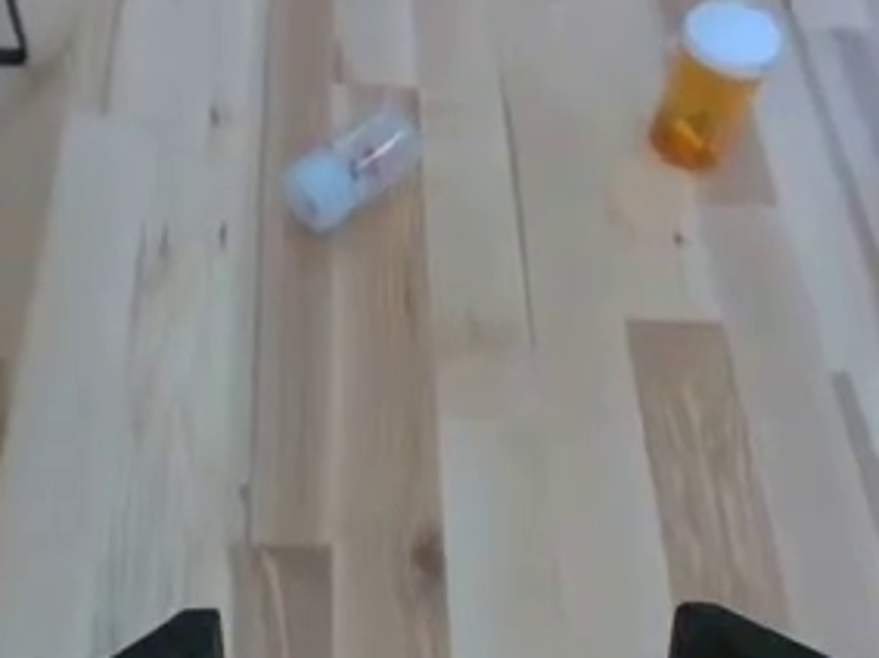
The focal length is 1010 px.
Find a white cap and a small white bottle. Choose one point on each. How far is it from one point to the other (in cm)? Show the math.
White cap: at (734, 38), depth ≈ 45.4 cm
Small white bottle: at (361, 162), depth ≈ 48.0 cm
Difference across the image ≈ 17.6 cm
Depth difference = 48.0 - 45.4 = 2.6 cm
Straight-line distance = sqrt(difference across the image^2 + depth difference^2) = sqrt(17.6^2 + 2.6^2) = 17.8 cm
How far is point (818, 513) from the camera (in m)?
0.412
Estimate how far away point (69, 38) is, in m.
0.522
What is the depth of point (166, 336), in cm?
43.4
